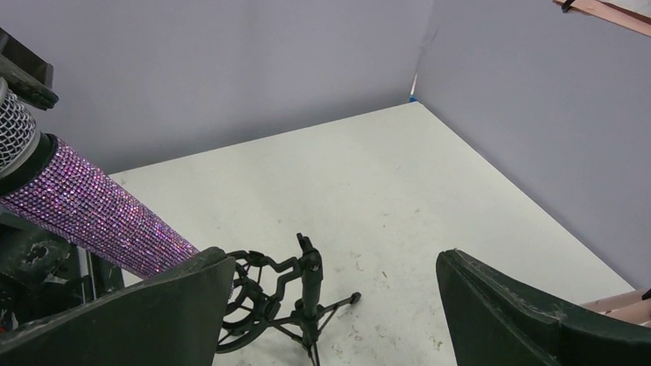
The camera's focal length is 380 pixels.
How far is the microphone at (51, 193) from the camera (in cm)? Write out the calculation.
Physical size: about 3.9 cm
Opposite edges: (28, 220), (83, 158)
Apparent size = sqrt((83 - 28)^2 + (220 - 158)^2) = 83 px
Depth = focal length * physical size / apparent size = 380 * 3.9 / 83 = 17.9 cm
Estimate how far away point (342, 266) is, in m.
0.581
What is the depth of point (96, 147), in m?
0.669
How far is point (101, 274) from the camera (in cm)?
53.8
